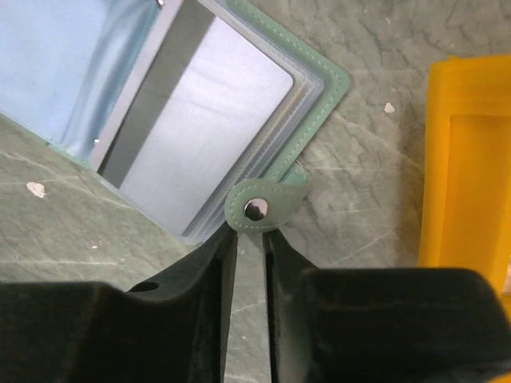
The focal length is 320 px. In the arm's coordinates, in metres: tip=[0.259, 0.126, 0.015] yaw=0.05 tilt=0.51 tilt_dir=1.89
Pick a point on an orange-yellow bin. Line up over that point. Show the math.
Orange-yellow bin: at (467, 181)
Where the gripper would land: (257, 217)
Error right in the image ≈ 0.073 m
Error up in the image ≈ 0.037 m
Image right, in the arm's axes = (cos(yaw), sin(yaw)) = (cos(0.05), sin(0.05)) = (0.999, 0.050)
Image up, in the arm's axes = (-sin(yaw), cos(yaw)) = (-0.050, 0.999)
Move = error right × image right + error up × image up = 0.073 × (0.999, 0.050) + 0.037 × (-0.050, 0.999) = (0.071, 0.041) m
Goal = tip + move = (0.259, 0.126) + (0.071, 0.041) = (0.330, 0.167) m
Distance to move = √(0.071² + 0.041²) = 0.082 m
Lined up before the move (within 0.02 m)? 0.082 ≥ 0.02, so no
